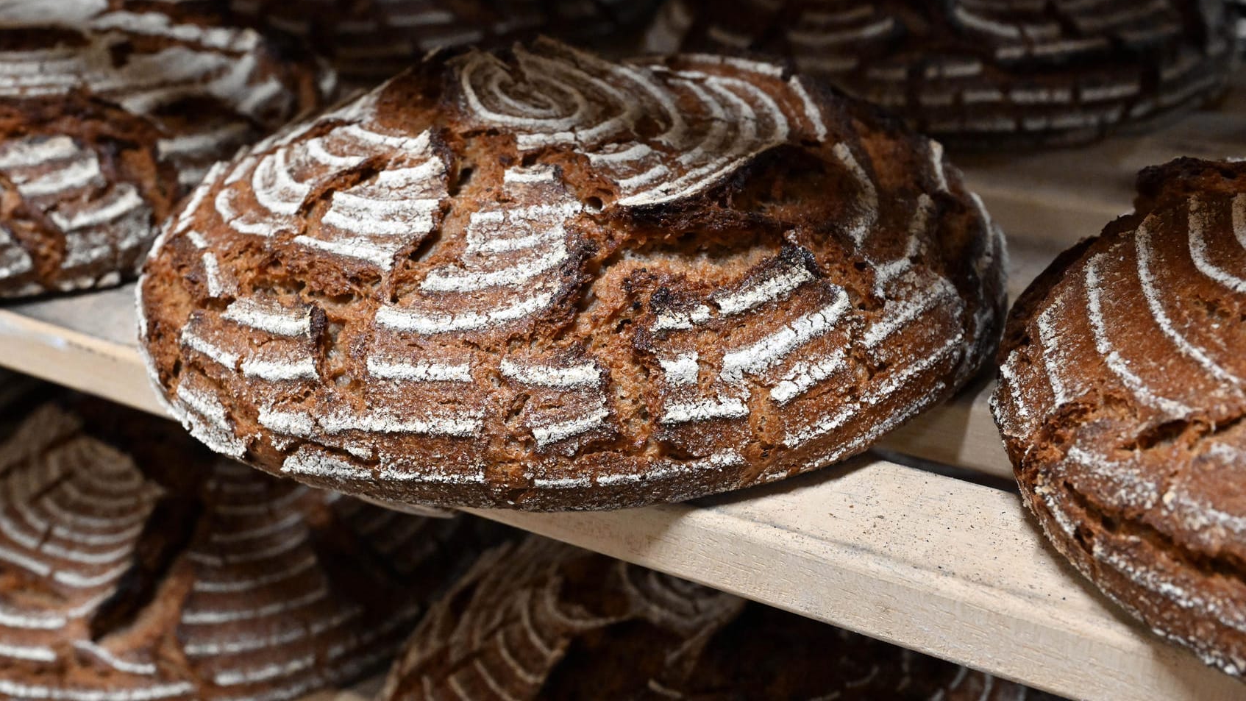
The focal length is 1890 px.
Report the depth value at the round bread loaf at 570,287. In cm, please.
57.6 centimeters
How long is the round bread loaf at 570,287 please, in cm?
27.0 centimeters
